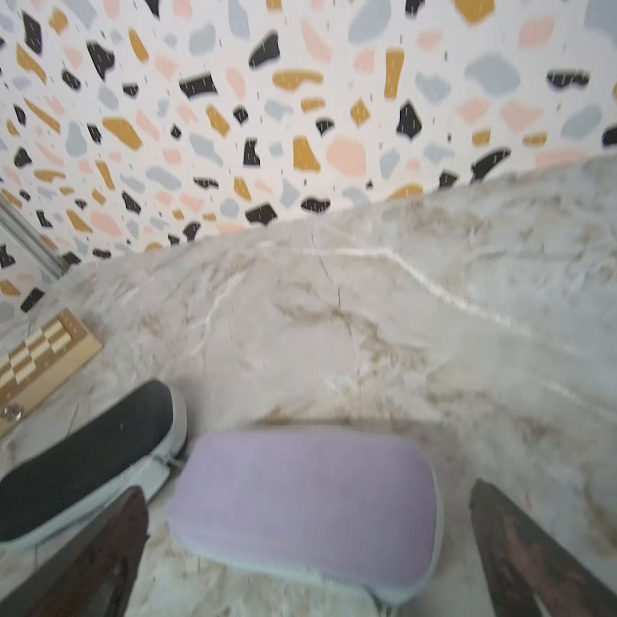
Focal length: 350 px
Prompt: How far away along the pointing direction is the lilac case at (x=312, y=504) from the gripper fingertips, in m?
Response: About 0.072 metres.

